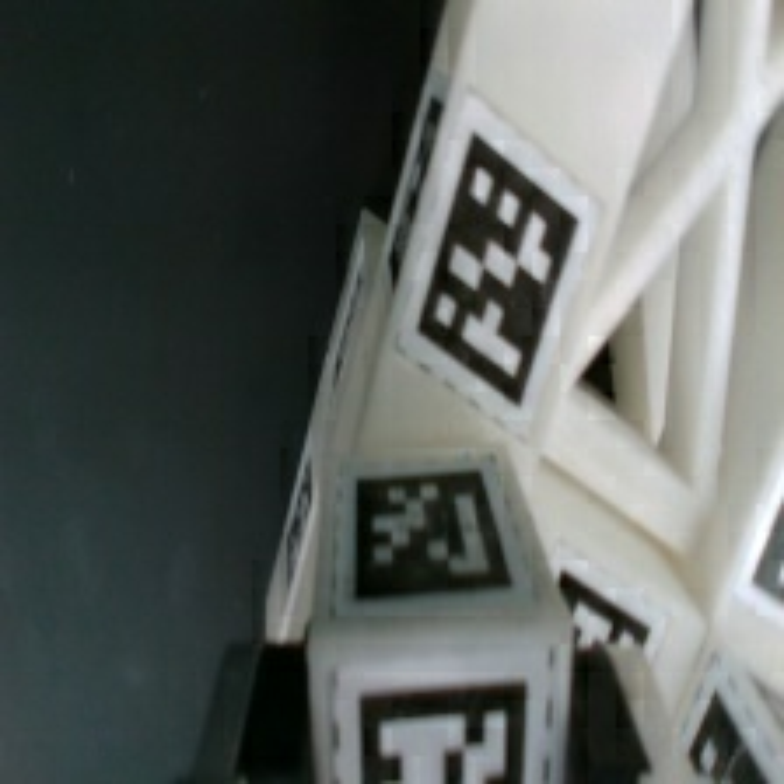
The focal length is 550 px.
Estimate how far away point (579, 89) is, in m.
0.091
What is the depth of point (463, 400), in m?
0.100
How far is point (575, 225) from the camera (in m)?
0.095
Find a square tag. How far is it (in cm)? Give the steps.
Pixel: (498, 250)
Endpoints: (414, 237), (571, 288)
Apparent span = √((571 − 414)² + (288 − 237)²) = 165 px
Actual span ≈ 2.8 cm
Distance from the camera = focal length × actual span ÷ apparent span = 550 × 2.8 ÷ 165 = 9.3 cm
